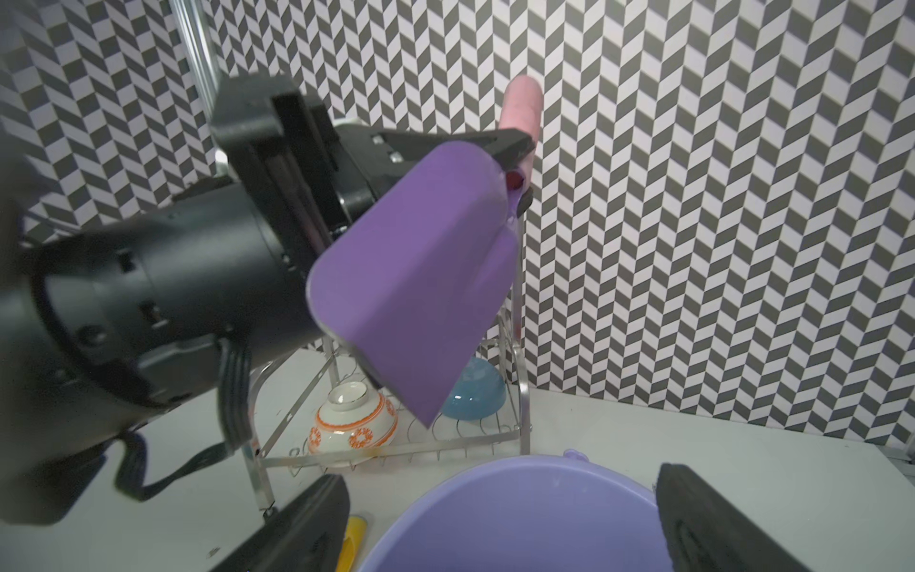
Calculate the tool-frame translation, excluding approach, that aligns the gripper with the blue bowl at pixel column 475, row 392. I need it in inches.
0.5 in to the left, 8.9 in down
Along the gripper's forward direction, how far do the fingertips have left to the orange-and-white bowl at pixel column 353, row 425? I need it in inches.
8.6 in
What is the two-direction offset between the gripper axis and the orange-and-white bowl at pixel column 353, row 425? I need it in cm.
15.9 cm to the left, 21.2 cm down
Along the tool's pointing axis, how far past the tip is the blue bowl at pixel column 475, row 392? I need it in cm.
29.2 cm
